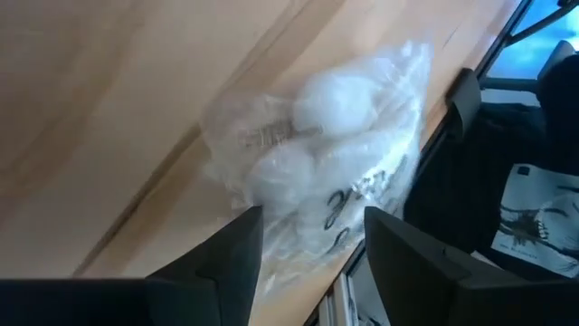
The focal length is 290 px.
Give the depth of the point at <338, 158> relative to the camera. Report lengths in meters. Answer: 0.101m.
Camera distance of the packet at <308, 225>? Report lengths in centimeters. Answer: 10.4cm.
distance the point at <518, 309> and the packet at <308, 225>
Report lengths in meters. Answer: 0.067m.
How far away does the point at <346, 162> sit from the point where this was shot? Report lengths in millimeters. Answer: 103mm.
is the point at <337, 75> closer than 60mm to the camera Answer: Nope.
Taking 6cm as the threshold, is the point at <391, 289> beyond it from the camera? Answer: Yep.
